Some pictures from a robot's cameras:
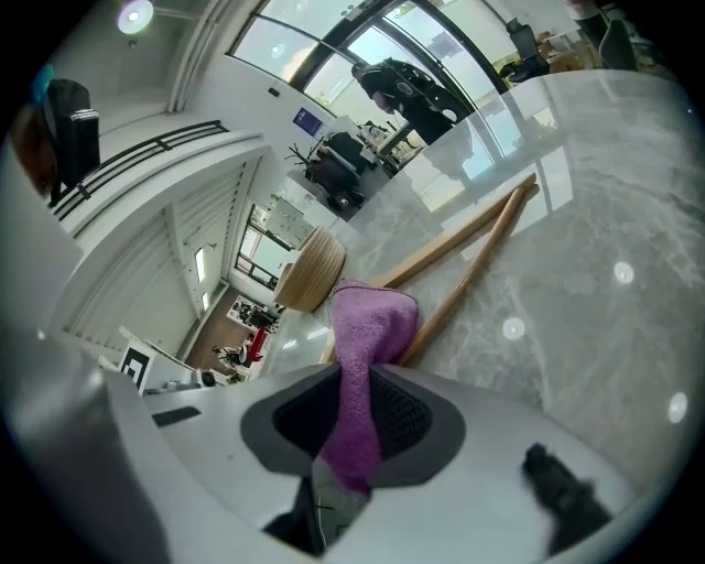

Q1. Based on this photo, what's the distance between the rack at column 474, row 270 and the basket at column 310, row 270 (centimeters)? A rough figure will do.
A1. ~28 cm

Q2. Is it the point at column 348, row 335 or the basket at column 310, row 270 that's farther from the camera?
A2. The basket at column 310, row 270

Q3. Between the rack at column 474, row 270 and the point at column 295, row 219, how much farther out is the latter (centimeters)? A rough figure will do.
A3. ~291 cm

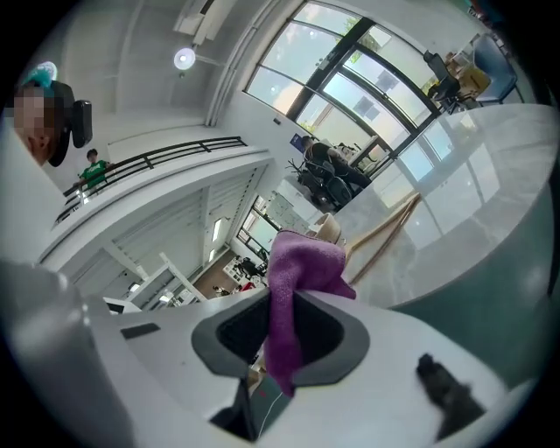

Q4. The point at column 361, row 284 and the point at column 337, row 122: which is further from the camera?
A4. The point at column 337, row 122

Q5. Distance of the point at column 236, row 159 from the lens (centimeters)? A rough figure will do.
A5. ~258 cm

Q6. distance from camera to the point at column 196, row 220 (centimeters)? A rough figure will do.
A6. ~305 cm

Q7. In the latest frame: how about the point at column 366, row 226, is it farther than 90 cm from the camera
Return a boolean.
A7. False

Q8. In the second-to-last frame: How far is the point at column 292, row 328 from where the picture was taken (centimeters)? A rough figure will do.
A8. ~44 cm

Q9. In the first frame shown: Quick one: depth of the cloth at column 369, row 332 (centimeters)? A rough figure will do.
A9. ~10 cm

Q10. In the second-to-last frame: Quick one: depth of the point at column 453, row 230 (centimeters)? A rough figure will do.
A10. ~15 cm

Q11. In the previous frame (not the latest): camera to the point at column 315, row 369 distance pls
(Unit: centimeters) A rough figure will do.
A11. ~9 cm

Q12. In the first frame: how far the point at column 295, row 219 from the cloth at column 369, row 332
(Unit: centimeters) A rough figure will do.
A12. ~341 cm

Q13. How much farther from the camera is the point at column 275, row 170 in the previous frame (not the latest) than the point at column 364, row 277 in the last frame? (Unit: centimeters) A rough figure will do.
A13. 240 cm

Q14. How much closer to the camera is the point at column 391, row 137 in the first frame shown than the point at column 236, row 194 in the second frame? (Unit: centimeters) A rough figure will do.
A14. 244 cm

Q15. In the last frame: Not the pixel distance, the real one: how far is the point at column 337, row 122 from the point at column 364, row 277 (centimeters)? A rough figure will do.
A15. ~363 cm

